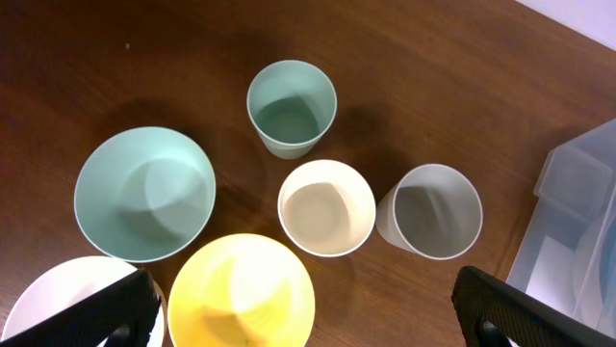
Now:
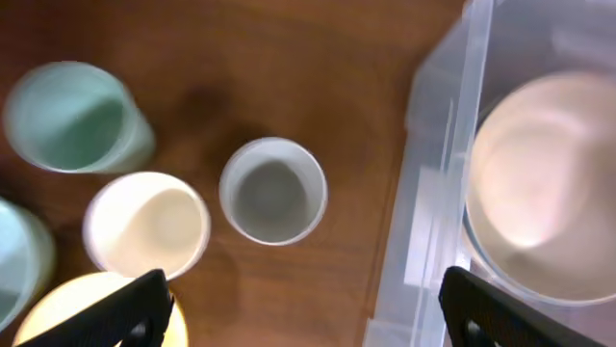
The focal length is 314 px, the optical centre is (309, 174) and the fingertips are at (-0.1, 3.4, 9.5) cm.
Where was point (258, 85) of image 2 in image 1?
[411, 120]
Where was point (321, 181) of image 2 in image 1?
[479, 217]
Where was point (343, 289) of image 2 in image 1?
[446, 329]
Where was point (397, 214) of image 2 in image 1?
[514, 270]
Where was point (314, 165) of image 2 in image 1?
[474, 199]
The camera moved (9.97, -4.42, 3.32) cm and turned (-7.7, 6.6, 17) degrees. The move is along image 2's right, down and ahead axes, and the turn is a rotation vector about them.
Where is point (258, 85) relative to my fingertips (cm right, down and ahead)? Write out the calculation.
Same point in image 1: (411, 120)
Lens distortion: small
Corrected for the turn = (411, 120) rotated by (7.7, -6.6, -17) degrees = (349, 55)
Disparity in x = 349 - 258 = 91 px
Pixels from centre = 349 - 309 = 40 px
Depth = (focal length * move right - pixels from centre * move ahead) / disparity = (314 * 9.97 - 40 * 3.32) / 91 = (3130.58 - 132.8) / 91 = 2997.78 / 91 = 32.9 cm
Right of the camera = (x - centre x) * depth / focal length = (258 - 309) * 32.9 / 314 = -5.3 cm
Down from the camera = (y - centre y) * depth / focal length = (85 - 174) * 32.9 / 314 = -9.3 cm
Offset = (right, down, depth) - fingertips = (-5.3, -9.3, 32.9) - (-0.1, 3.4, 9.5) = (-5.2, -12.7, 23.4) cm
If I closed now, would that point be between the fingertips? no
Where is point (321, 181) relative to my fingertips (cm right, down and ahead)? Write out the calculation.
Same point in image 1: (479, 217)
Lens distortion: small
Corrected for the turn = (479, 217) rotated by (7.7, -6.6, -17) degrees = (434, 130)
Disparity in x = 434 - 321 = 113 px
Pixels from centre = 434 - 309 = 125 px
Depth = (focal length * move right - pixels from centre * move ahead) / disparity = (314 * 9.97 - 125 * 3.32) / 113 = (3130.58 - 415) / 113 = 2715.58 / 113 = 24.0 cm
Right of the camera = (x - centre x) * depth / focal length = (321 - 309) * 24.0 / 314 = 0.9 cm
Down from the camera = (y - centre y) * depth / focal length = (181 - 174) * 24.0 / 314 = 0.5 cm
Offset = (right, down, depth) - fingertips = (0.9, 0.5, 24.0) - (-0.1, 3.4, 9.5) = (1.0, -2.9, 14.5) cm
If I closed now, would that point be between the fingertips? no
